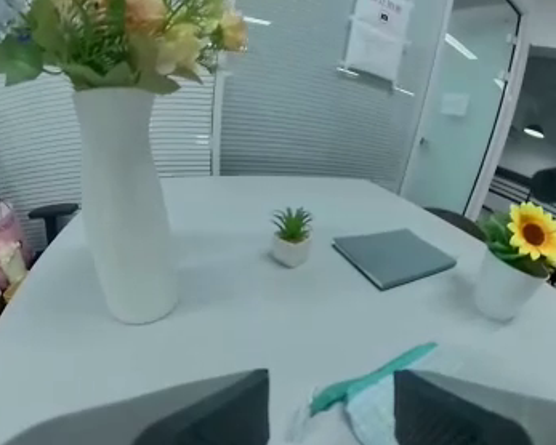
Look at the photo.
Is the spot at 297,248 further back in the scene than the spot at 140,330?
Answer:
yep
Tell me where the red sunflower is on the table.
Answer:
The sunflower is yellow; it's on the right.
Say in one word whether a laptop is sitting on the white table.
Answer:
No
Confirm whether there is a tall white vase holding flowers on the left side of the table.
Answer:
Yes, there is.
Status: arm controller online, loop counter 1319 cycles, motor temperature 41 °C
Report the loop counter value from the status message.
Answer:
1319 cycles
